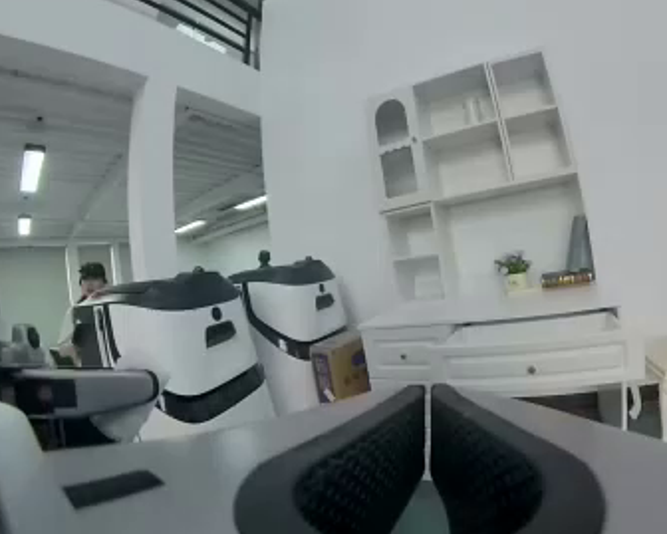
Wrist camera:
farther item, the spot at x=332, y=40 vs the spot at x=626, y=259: the spot at x=332, y=40
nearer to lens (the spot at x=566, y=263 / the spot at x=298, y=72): the spot at x=566, y=263
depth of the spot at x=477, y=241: 1.5 meters
